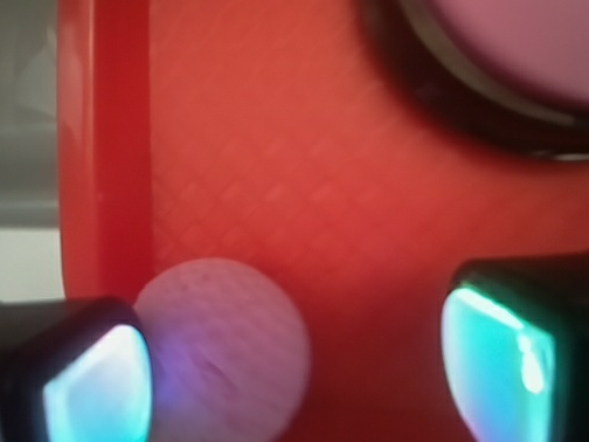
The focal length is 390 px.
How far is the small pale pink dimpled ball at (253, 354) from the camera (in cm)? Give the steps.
Actual size: about 3.4 cm
Opposite edges: (154, 366), (308, 348)
Size in the image = sqrt((308 - 154)^2 + (366 - 348)^2) = 155 px
Depth = focal length * actual size / size in the image = 390 * 3.4 / 155 = 8.6 cm
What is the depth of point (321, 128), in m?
0.10
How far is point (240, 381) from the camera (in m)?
0.08
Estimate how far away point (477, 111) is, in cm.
7.8
